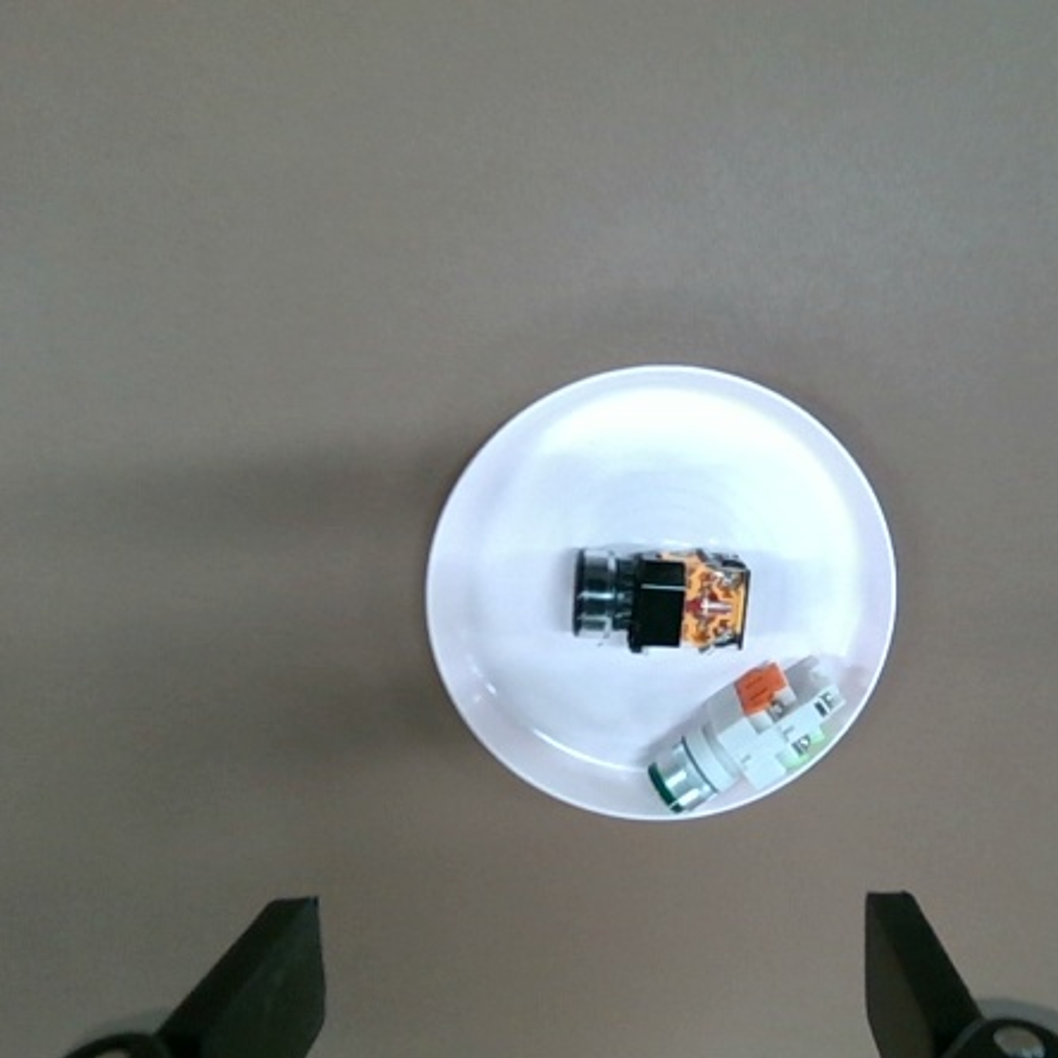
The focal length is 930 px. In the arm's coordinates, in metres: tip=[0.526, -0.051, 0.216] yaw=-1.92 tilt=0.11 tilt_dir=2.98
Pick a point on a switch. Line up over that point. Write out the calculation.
Switch: pixel (661, 599)
Going straight down, the gripper lands at: (608, 621)
Offset right in the picture ~ 0.020 m
Offset up in the picture ~ 0.008 m
Picture right, in the arm's axes = (cos(yaw), sin(yaw)) = (cos(-1.92), sin(-1.92)) = (-0.342, -0.940)
Picture up, in the arm's axes = (-sin(yaw), cos(yaw)) = (0.940, -0.342)
Move = offset right * picture right + offset up * picture up = 0.020 * (-0.342, -0.940) + 0.008 * (0.940, -0.342) = (0.001, -0.022) m
Goal = tip + move = (0.526, -0.051) + (0.001, -0.022) = (0.527, -0.073) m
Length of the move = sqrt(0.001**2 + (-0.022)**2) = 0.022 m
Lined up to begin with (within 0.02 m)? 0.022 >= 0.02, so no
